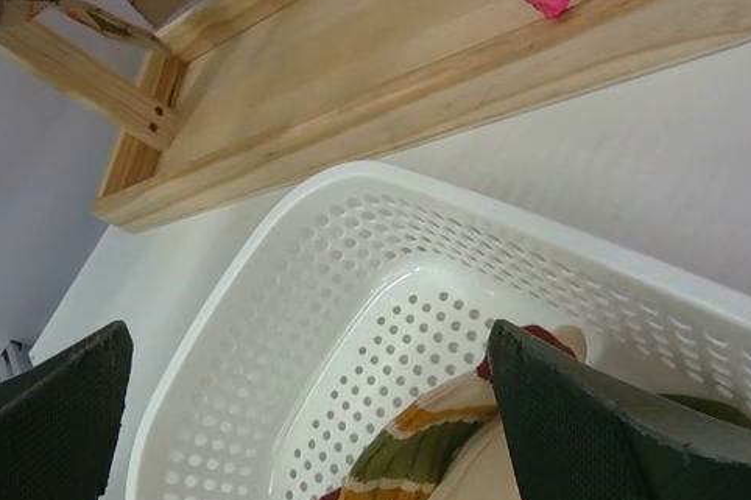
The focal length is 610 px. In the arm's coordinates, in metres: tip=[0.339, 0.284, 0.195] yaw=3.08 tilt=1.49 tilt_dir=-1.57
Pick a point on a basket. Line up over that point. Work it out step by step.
Basket: pixel (366, 292)
Going straight down, the gripper lands at: (576, 477)
Offset right in the picture ≈ -0.096 m
Offset up in the picture ≈ 0.126 m
Picture right, in the arm's axes = (cos(yaw), sin(yaw)) = (cos(3.08), sin(3.08)) = (-0.998, 0.062)
Picture up, in the arm's axes = (-sin(yaw), cos(yaw)) = (-0.062, -0.998)
Move = offset right · picture right + offset up · picture up = -0.096 · (-0.998, 0.062) + 0.126 · (-0.062, -0.998) = (0.088, -0.132) m
New position = tip + move = (0.339, 0.284) + (0.088, -0.132) = (0.427, 0.152) m
Length of the move = √(0.088² + (-0.132)²) = 0.159 m
Lined up to begin with (within 0.02 m)? 0.159 ≥ 0.02, so no
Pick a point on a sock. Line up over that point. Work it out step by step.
Sock: pixel (398, 471)
Going straight down, the gripper lands at: (576, 477)
Offset right in the picture ≈ -0.059 m
Offset up in the picture ≈ 0.004 m
Picture right, in the arm's axes = (cos(yaw), sin(yaw)) = (cos(3.08), sin(3.08)) = (-0.998, 0.062)
Picture up, in the arm's axes = (-sin(yaw), cos(yaw)) = (-0.062, -0.998)
Move = offset right · picture right + offset up · picture up = -0.059 · (-0.998, 0.062) + 0.004 · (-0.062, -0.998) = (0.059, -0.008) m
New position = tip + move = (0.339, 0.284) + (0.059, -0.008) = (0.398, 0.276) m
Length of the move = √(0.059² + (-0.008)²) = 0.060 m
Lined up to begin with (within 0.02 m)? 0.060 ≥ 0.02, so no
